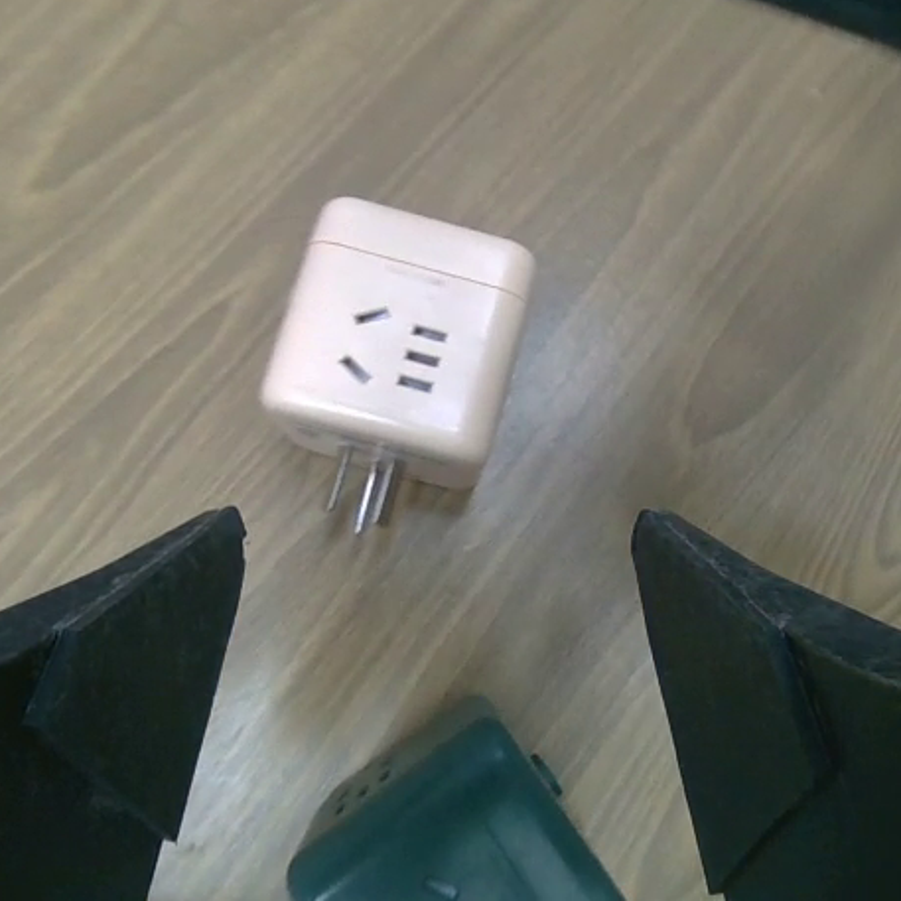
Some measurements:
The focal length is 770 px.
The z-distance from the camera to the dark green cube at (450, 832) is 16.0 centimeters.
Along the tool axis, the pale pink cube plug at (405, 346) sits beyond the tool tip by 5.0 centimeters.
